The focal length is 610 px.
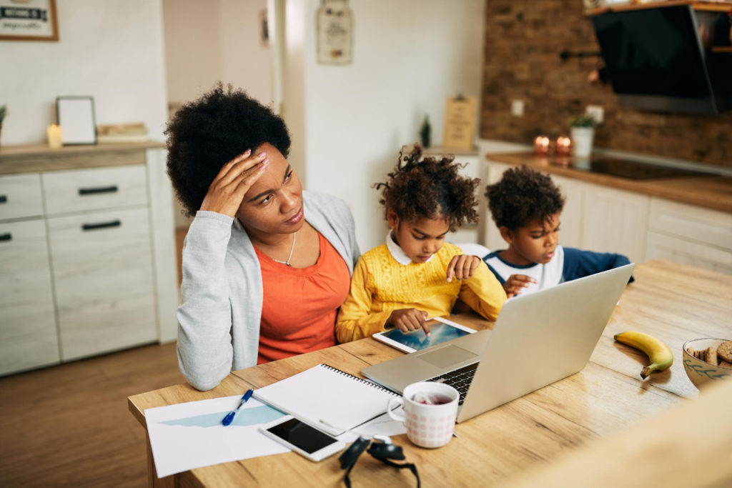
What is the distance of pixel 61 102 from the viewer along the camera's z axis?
3023mm

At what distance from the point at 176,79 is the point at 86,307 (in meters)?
3.52

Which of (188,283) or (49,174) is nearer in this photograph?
(188,283)

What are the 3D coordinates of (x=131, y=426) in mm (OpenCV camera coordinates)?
(-970, 756, 2510)

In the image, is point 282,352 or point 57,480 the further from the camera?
point 57,480

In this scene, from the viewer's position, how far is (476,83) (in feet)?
15.9

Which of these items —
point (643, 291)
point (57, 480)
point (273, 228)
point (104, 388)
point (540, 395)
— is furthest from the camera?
point (104, 388)

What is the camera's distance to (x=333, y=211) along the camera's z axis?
1.70m

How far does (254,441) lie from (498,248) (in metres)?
3.29

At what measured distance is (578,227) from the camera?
3.44 m

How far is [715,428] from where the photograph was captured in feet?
1.51

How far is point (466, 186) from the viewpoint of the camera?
61.8 inches

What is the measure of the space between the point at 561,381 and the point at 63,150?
2.53 metres

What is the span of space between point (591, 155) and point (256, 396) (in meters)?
3.43

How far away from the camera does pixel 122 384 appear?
9.41ft

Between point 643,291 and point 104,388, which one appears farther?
point 104,388

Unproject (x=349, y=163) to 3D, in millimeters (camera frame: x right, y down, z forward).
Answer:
(-122, -583, 4422)

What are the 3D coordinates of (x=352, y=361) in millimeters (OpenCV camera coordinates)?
(-30, 250, 1288)

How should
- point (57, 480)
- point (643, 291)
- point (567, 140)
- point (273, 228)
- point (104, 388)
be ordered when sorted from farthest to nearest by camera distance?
point (567, 140) → point (104, 388) → point (57, 480) → point (643, 291) → point (273, 228)

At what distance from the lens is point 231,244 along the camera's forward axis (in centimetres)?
146

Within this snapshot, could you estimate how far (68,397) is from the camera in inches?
108

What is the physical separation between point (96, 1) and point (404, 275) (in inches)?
95.7

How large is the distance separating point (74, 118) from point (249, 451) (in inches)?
104
